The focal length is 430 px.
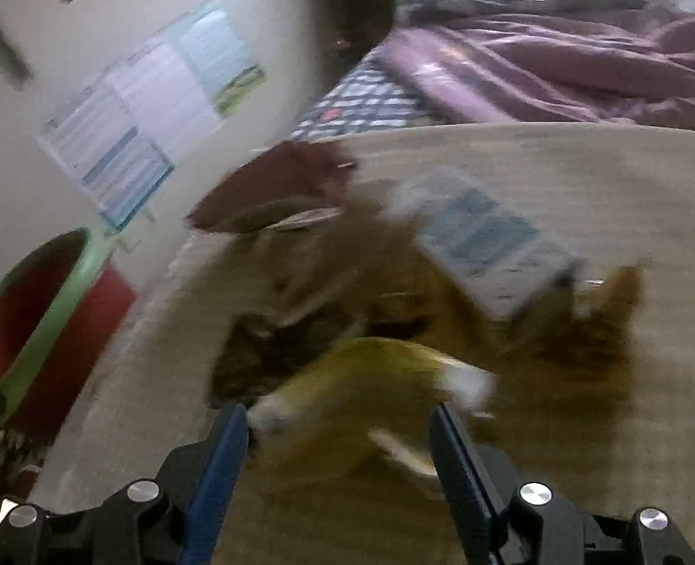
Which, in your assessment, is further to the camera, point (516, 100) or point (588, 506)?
point (516, 100)

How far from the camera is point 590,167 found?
9.81 inches

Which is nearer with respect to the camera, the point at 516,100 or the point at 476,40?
the point at 516,100

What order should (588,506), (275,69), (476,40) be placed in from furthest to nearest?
(275,69), (476,40), (588,506)

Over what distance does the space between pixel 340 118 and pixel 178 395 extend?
1.07 meters

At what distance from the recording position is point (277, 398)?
0.17 m

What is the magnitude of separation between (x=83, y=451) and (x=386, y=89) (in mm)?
1246

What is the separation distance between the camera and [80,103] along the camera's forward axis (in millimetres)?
1304

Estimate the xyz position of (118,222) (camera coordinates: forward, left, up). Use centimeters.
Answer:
(155.3, 93.9, 25.7)

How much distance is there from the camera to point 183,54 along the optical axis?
5.420 ft

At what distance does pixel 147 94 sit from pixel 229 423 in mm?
1876

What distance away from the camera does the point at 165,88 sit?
162.0 cm

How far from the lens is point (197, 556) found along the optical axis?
6.4 cm

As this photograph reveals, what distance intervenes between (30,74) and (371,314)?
1689mm

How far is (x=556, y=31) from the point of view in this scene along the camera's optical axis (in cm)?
99.8

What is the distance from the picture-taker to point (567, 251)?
0.17 metres

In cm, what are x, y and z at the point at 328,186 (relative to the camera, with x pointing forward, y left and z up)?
(28.6, 1.3, 6.6)

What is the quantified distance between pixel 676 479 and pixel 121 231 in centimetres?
182.4

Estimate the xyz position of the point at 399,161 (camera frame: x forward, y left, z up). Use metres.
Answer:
(0.328, -0.041, 0.097)

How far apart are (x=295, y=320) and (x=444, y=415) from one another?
121mm

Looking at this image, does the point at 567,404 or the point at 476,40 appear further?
the point at 476,40

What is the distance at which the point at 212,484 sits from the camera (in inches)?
3.21

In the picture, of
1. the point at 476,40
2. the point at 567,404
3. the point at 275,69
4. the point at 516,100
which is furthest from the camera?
the point at 275,69
